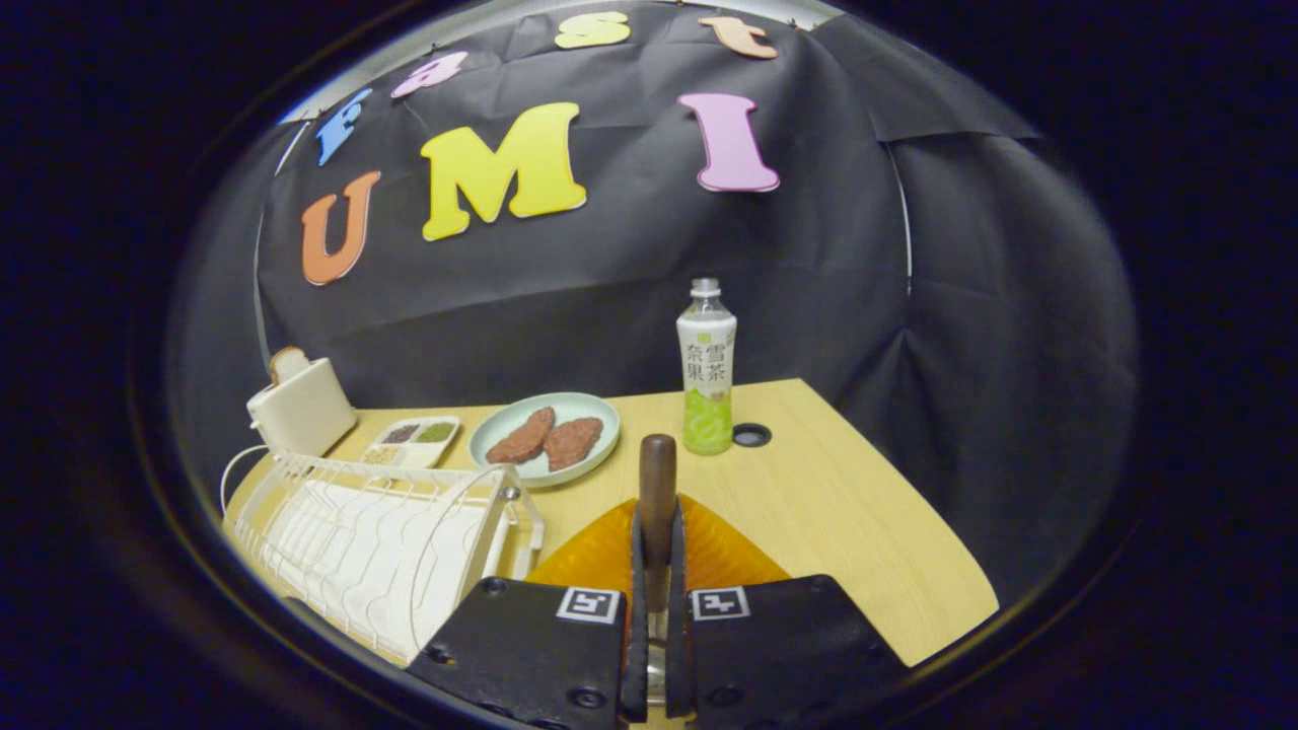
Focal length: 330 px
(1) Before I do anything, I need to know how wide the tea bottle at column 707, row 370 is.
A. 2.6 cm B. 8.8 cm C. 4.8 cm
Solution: C.
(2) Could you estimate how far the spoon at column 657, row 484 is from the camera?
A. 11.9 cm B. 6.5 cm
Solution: A.
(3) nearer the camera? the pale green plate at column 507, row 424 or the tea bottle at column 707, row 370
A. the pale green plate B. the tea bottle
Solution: B.
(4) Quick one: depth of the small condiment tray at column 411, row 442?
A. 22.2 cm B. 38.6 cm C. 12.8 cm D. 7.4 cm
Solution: B.
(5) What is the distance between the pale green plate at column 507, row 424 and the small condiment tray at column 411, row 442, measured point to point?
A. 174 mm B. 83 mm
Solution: A.
